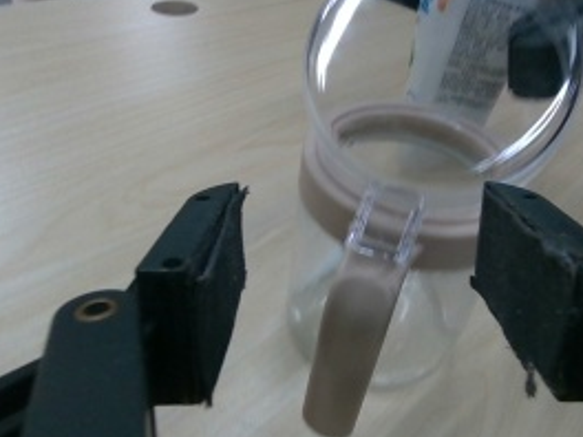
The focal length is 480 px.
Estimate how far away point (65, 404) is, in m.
0.053
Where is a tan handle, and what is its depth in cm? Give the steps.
Position in the image: (387, 221)
Opposite edges: (328, 300), (389, 321)
Size in pixels = √((389 − 328)² + (321 − 300)²) = 65 px
Actual size ≈ 1.7 cm
Distance = focal length × actual size / size in pixels = 480 × 1.7 / 65 = 12.6 cm
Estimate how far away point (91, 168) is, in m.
0.291
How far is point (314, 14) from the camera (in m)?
0.557
